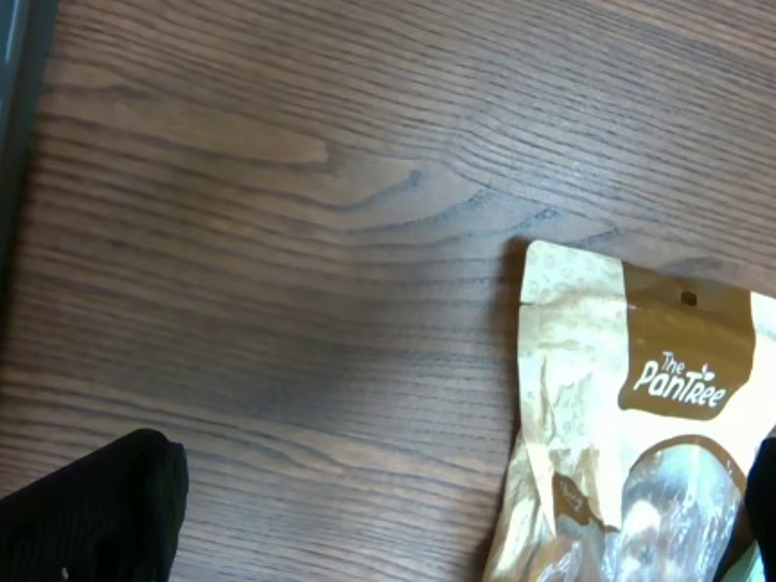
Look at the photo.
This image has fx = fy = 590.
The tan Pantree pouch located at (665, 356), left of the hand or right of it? right
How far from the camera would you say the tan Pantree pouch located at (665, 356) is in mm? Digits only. 235
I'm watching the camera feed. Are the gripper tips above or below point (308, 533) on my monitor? above
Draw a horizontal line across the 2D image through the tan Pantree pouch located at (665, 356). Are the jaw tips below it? yes
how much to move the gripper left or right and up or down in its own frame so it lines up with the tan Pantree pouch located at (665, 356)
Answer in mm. 84 to the right, 66 down
